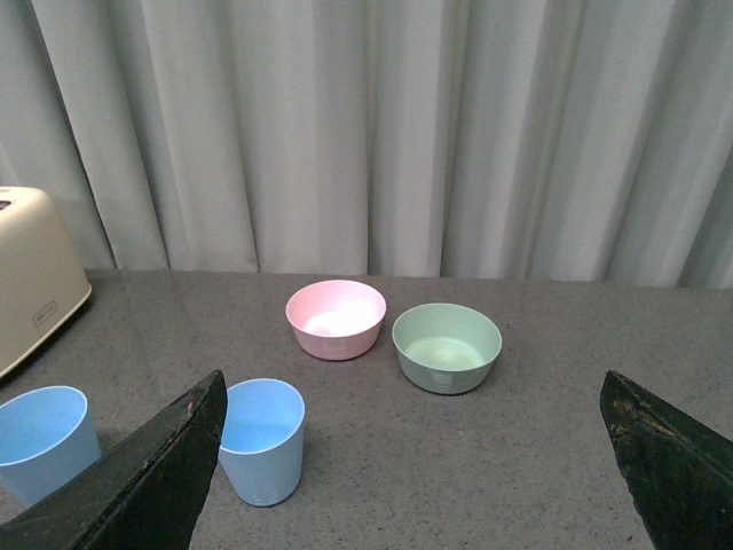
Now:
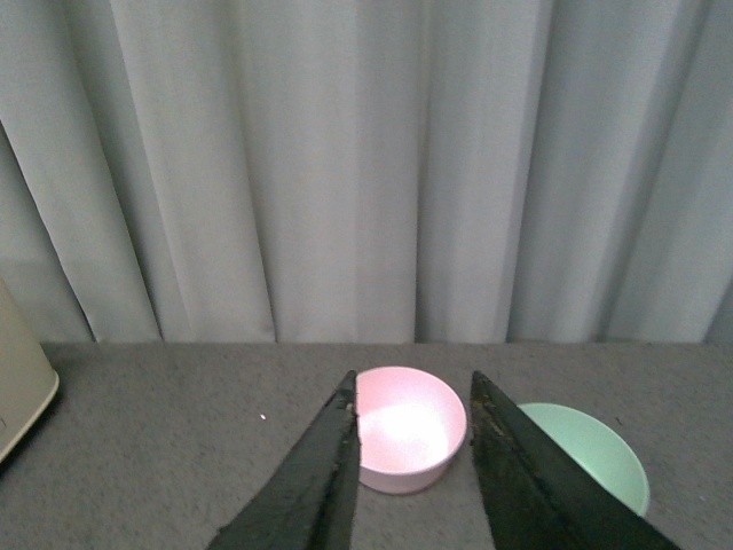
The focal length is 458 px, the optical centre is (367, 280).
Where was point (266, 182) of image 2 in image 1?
[251, 142]
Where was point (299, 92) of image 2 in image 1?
[275, 73]
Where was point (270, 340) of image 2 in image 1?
[254, 270]
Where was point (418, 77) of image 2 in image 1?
[362, 64]
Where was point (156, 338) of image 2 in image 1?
[164, 266]
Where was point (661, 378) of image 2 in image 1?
[551, 302]
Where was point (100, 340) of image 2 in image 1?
[121, 268]
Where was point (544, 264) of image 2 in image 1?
[468, 214]
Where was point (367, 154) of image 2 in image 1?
[324, 120]
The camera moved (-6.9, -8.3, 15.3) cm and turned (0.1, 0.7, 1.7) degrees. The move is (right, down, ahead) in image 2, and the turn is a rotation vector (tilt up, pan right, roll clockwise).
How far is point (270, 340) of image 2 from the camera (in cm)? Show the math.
Same point in image 1: (254, 270)
Lens distortion: small
Without the rotation = (254, 270) rotated by (-0.1, -0.7, -1.7) degrees = (248, 274)
Shift in y = 274 - 340 = -66 px
Pixels from centre = 274 - 280 = -6 px
Depth = (focal length * move down - pixels from centre * move ahead) / shift = (458 * (-8.3) - (-6) * 15.3) / (-66) = (-3801.4 - (-91.8)) / (-66) = -3709.6 / (-66) = 56.2 cm
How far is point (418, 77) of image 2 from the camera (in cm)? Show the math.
Same point in image 1: (362, 64)
Lens distortion: small
Without the rotation = (362, 64) rotated by (-0.1, -0.7, -1.7) degrees = (350, 65)
Shift in x = 350 - 418 = -68 px
Pixels from centre = 350 - 367 = -17 px
Depth = (focal length * move right - pixels from centre * move ahead) / shift = (458 * (-6.9) - (-17) * 15.3) / (-68) = (-3160.2 - (-260.1)) / (-68) = -2900.1 / (-68) = 42.6 cm
